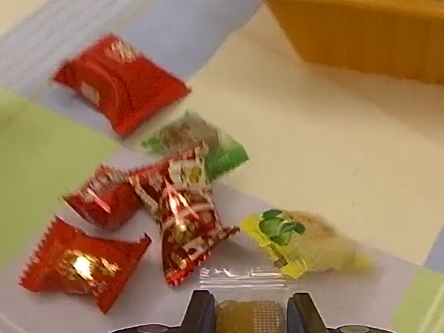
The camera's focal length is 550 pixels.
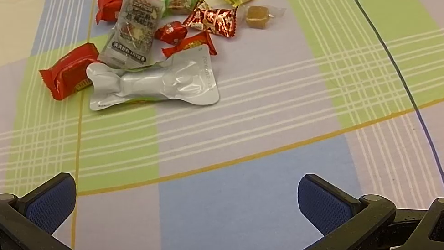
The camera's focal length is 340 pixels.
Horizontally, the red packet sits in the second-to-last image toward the left.
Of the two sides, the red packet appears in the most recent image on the left.
